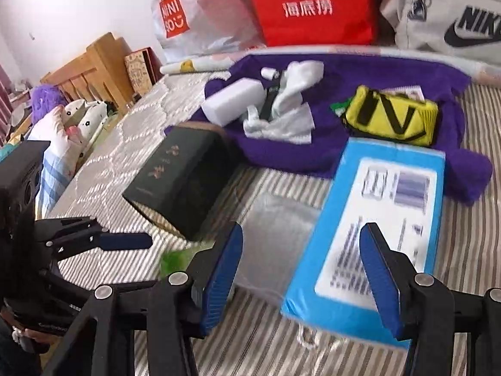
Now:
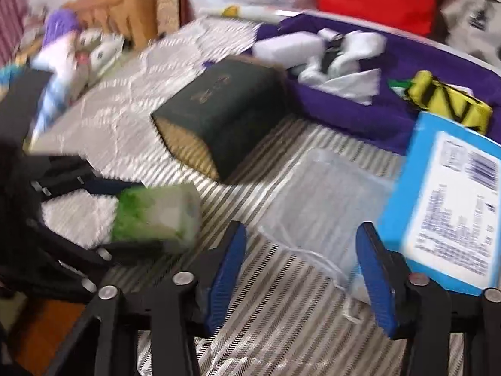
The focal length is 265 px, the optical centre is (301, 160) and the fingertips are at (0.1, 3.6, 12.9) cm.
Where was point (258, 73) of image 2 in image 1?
[199, 138]
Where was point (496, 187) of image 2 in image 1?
[425, 205]
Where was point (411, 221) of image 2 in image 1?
[328, 259]
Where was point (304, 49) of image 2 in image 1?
[244, 98]
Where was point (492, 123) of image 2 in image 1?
[440, 122]
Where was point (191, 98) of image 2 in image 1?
[148, 175]
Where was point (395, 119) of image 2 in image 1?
[329, 150]
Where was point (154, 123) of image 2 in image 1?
[127, 200]
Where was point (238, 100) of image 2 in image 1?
[183, 171]
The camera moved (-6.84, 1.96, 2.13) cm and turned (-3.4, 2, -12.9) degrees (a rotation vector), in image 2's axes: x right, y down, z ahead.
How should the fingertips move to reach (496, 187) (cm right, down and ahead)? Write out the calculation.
Match in image 1: (425, 205)
Lens distortion: too large to triangulate
Depth by eye ≈ 15.5 cm
Right of the camera ≈ 14.3 cm
Down from the camera ≈ 2.0 cm
From the fingertips = (right, down, depth) - fingertips = (14.3, 2.0, 15.5) - (0.1, 3.6, 12.9) = (14.2, -1.6, 2.6) cm
Would the fingertips close on that exact spot? no
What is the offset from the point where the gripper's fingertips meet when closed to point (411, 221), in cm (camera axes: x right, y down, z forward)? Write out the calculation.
Match in image 1: (328, 259)
Lens distortion: too large to triangulate
Depth by eye ≈ 14.3 cm
Right of the camera ≈ 6.5 cm
Down from the camera ≈ 3.5 cm
From the fingertips = (right, down, depth) - fingertips = (6.5, 3.5, 14.3) - (0.1, 3.6, 12.9) = (6.4, -0.1, 1.4) cm
Would the fingertips close on that exact spot? no
